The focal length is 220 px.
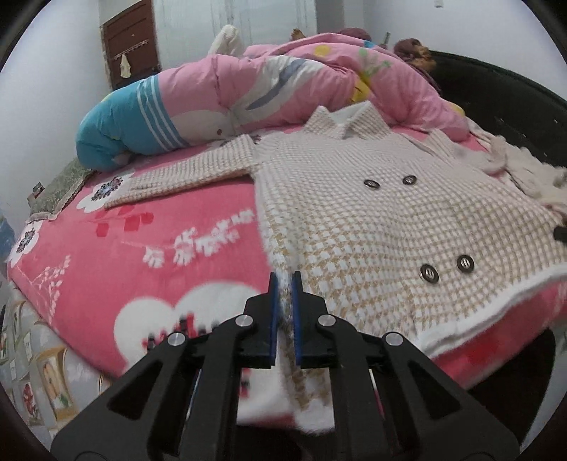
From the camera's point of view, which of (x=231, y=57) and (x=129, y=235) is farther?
(x=231, y=57)

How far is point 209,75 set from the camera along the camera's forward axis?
47.2 cm

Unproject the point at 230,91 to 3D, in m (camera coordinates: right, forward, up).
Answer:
(-0.158, 0.523, 0.385)

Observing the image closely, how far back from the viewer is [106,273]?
9.80 inches

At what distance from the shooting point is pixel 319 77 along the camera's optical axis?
1.734 feet

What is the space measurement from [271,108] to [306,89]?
0.119m

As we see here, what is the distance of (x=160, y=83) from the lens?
16.83 inches

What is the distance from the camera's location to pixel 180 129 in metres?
0.539

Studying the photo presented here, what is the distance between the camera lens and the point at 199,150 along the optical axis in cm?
57.9

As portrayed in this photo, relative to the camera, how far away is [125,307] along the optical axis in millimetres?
207

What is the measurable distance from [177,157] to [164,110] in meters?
0.147

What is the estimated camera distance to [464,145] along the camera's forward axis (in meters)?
0.548

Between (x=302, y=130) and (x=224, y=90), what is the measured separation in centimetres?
25.5

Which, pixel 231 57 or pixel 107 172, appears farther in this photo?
pixel 107 172

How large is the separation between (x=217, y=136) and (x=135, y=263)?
1.608 ft

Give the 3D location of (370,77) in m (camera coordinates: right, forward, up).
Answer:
(0.262, 0.524, 0.463)

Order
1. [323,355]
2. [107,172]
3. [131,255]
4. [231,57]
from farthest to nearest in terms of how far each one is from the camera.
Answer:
[107,172]
[231,57]
[131,255]
[323,355]

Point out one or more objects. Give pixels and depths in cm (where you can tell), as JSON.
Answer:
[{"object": "collar", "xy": [349, 122], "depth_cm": 50.8}, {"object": "coat", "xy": [372, 220]}, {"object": "pink bed", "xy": [159, 248], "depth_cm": 27.8}]
